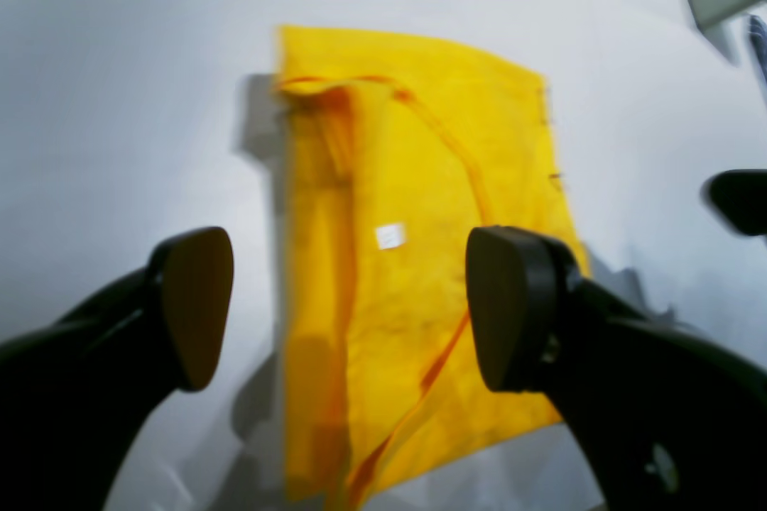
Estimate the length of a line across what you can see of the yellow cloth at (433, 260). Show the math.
Physical size ≈ 25.5 cm
Endpoints: (429, 38), (438, 465)
Size in the image = sqrt((438 - 429)^2 + (465 - 38)^2) = 427 px
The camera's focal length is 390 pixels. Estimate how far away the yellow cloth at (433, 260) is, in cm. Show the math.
Depth = focal length * physical size / size in the image = 390 * 25.5 / 427 = 23.3 cm
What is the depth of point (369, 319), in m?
0.198
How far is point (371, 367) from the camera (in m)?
0.194
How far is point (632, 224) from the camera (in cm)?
30.2
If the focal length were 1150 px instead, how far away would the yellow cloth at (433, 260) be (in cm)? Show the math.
Depth = focal length * physical size / size in the image = 1150 * 25.5 / 427 = 68.7 cm
